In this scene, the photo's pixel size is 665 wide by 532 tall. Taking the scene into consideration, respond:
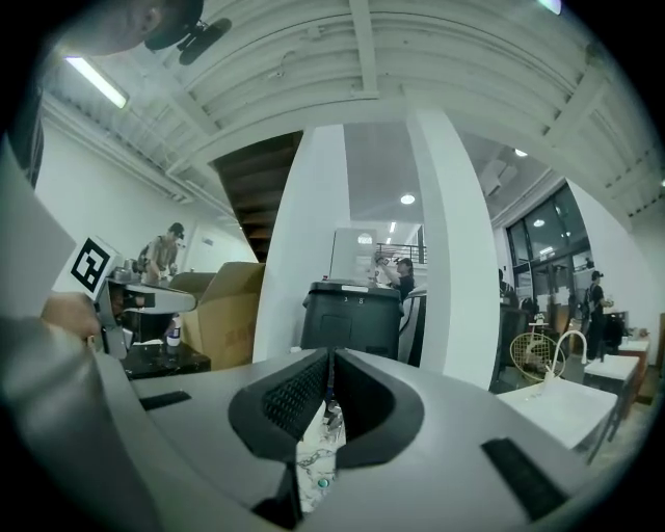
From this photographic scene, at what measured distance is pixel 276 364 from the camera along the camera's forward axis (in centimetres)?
8.4

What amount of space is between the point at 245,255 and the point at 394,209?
5568mm

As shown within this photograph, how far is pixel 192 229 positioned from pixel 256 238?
1.492 m

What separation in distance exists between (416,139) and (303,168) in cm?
77.6

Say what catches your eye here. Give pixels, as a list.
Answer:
- small green drain (319,483)

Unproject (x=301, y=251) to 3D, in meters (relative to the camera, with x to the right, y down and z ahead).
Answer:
(-0.228, -0.114, 1.112)

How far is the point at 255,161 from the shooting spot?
5.015ft

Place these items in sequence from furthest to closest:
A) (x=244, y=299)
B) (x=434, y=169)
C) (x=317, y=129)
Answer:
(x=317, y=129) → (x=244, y=299) → (x=434, y=169)

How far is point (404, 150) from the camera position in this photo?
3489 millimetres

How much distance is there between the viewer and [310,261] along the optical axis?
1290mm

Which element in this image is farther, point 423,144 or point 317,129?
point 317,129

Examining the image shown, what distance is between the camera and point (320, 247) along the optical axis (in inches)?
60.76

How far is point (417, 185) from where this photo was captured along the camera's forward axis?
15.031 feet

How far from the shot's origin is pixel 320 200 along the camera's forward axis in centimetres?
141.3

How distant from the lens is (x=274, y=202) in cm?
185.7

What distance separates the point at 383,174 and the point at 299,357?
5537 mm

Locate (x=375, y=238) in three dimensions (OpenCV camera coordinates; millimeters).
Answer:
(540, -376, 1955)

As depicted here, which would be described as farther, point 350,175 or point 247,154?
point 350,175
